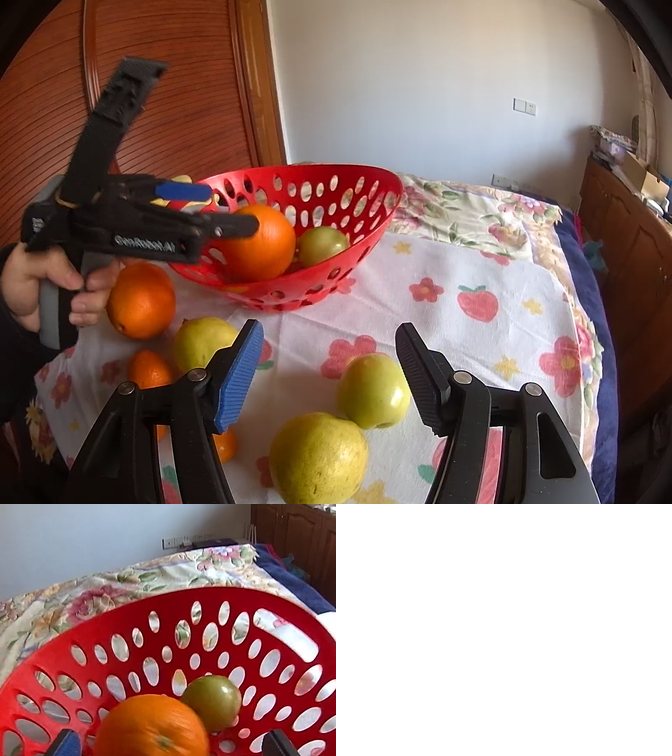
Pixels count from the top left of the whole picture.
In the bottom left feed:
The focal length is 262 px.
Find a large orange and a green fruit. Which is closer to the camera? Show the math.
Large orange: pixel (152, 749), depth ≈ 13.6 cm
Green fruit: pixel (211, 701), depth ≈ 20.1 cm
Comparison: 13.6 < 20.1
Closer to the camera: large orange
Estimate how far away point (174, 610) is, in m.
0.246
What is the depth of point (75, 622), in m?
0.879
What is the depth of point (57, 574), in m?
1.725
